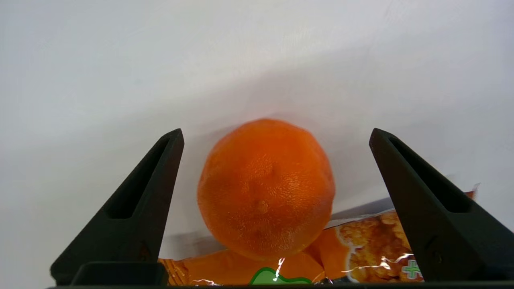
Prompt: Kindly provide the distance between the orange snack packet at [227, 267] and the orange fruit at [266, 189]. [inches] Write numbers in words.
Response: Three inches.

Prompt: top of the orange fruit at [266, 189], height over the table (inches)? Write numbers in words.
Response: Three inches.

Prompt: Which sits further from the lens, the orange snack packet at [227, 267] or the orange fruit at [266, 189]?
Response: The orange snack packet.

